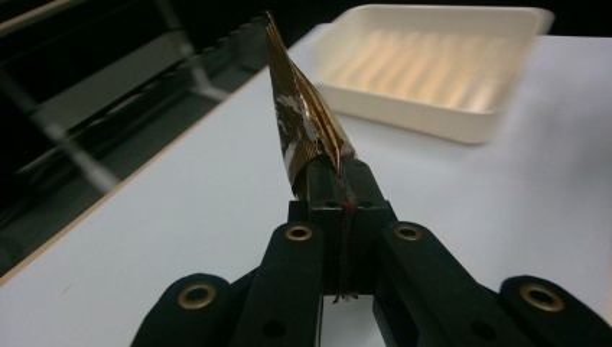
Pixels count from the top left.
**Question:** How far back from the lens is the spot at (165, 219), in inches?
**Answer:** 14.1 inches.

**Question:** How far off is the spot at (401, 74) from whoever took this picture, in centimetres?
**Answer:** 35.6 centimetres.

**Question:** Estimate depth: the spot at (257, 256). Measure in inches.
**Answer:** 11.7 inches.

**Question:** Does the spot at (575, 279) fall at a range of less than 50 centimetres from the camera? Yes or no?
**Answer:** Yes.

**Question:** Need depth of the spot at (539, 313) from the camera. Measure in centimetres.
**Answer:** 5.3 centimetres.

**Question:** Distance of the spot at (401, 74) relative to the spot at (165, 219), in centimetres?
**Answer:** 31.8 centimetres.

